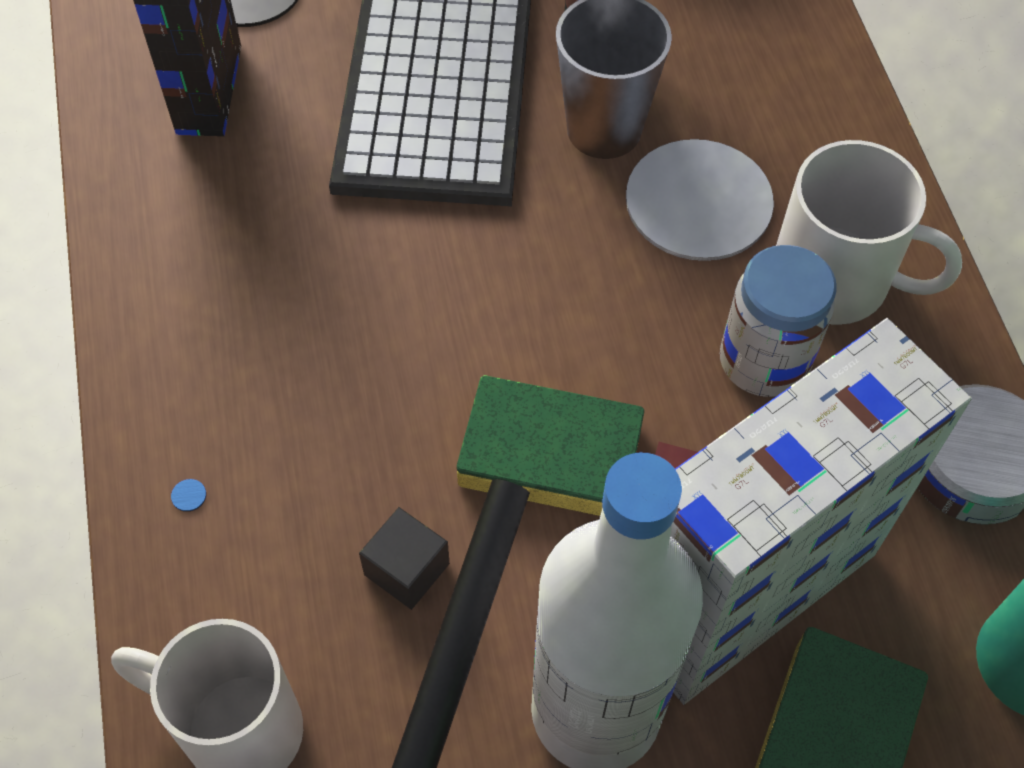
Input: the depth at the coin at (188, 495)? (in cm) Roughly is fine. Digits only.
Output: 86
Input: In this picture, how far from the camera is the bottle at (615, 622)? (in cm) Roughly is fine. Digits only.
Output: 60
Input: From this vantage point, how far off is the mug at (863, 209)? (in cm) Roughly is fine. Digits only.
Output: 94
Input: Depth reading at pixel (495, 46)? (in cm) Roughly is fine. Digits only.
Output: 103
